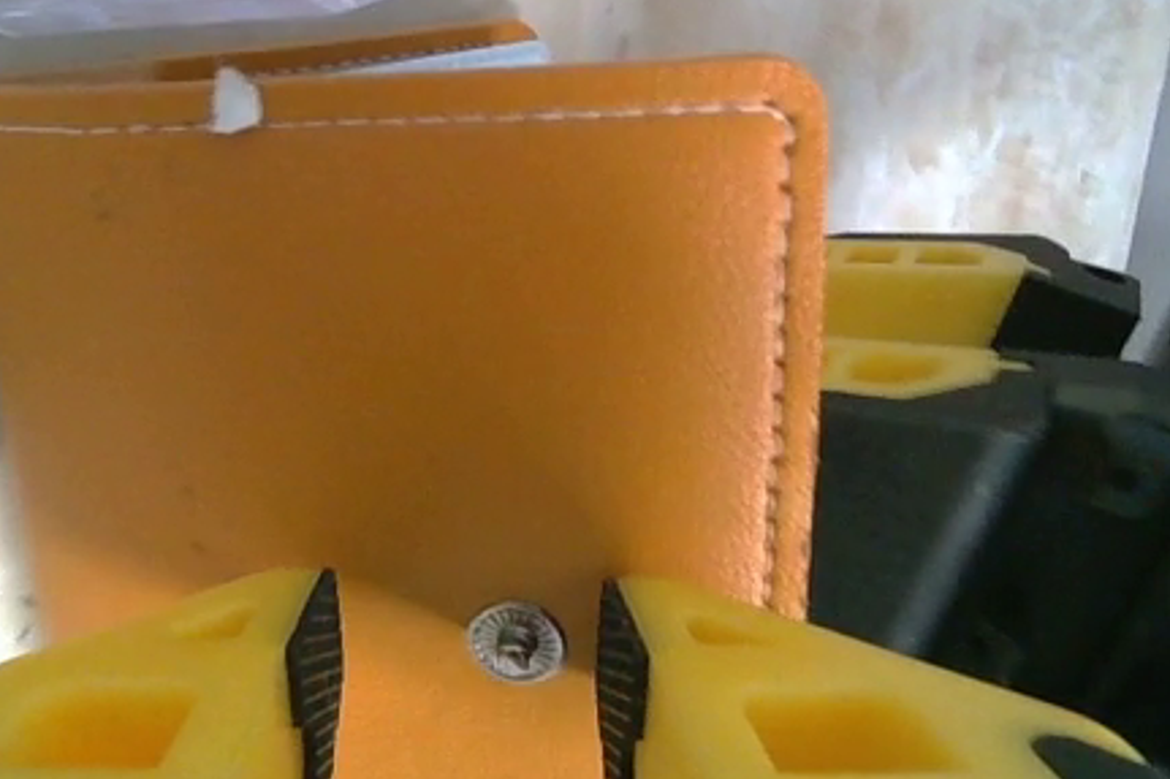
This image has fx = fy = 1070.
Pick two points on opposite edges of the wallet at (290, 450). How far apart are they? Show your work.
Physical span ~ 7.6 cm
Opposite edges: (9, 450), (813, 450)
Apparent span = 813 - 9 = 804 px
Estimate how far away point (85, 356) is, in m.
0.099
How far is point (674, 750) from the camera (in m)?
0.068
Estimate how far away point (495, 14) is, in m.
0.151
